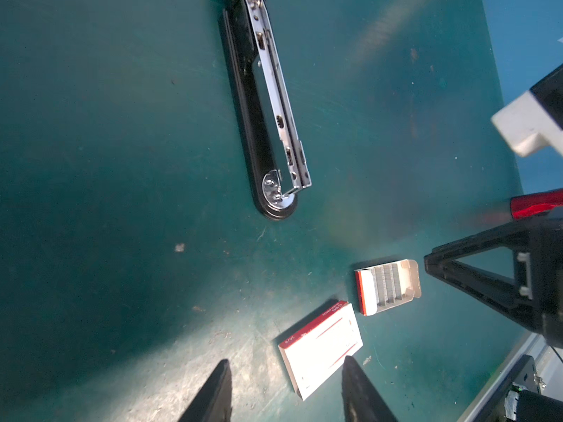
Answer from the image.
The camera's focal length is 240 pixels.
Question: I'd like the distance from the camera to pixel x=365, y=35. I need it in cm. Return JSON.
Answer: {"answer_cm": 27.4}

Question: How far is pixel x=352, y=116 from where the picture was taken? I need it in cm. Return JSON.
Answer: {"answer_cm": 24.4}

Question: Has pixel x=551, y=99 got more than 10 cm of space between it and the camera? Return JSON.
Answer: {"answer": true}

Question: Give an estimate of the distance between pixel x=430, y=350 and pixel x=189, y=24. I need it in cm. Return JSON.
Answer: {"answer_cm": 36.2}

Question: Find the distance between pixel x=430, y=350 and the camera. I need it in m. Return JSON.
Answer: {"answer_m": 0.252}

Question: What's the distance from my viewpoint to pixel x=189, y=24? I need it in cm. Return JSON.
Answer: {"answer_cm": 17.6}

